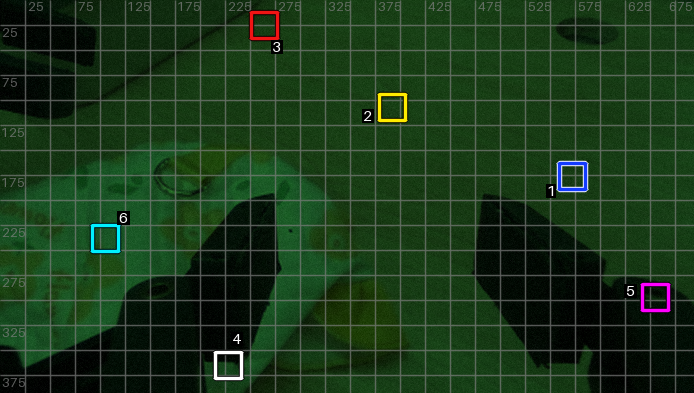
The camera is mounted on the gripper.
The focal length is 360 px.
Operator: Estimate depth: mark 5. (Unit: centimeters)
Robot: 6.2 cm.
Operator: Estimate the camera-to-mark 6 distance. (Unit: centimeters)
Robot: 13.7 cm.
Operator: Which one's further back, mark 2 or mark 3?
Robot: Mark 3.
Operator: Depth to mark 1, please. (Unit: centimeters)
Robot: 21.7 cm.
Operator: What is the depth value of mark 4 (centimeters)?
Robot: 12.4 cm.
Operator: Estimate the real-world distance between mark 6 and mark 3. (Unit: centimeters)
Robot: 31.2 cm.
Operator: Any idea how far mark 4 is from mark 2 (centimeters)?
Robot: 21.1 cm.
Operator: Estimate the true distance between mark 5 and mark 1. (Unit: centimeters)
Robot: 17.9 cm.
